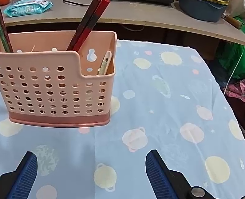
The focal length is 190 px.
The pale utensil handle at pixel (105, 63) has a depth from the camera of 30 cm.
The estimated depth of the counter at pixel (121, 13) from the camera is 65 cm.
In this image, the depth of point (44, 2) is roughly 65 cm.
The range from the camera to point (175, 23) is 64 cm.
Between point (137, 31) and point (92, 128), the lens is nearest to point (92, 128).
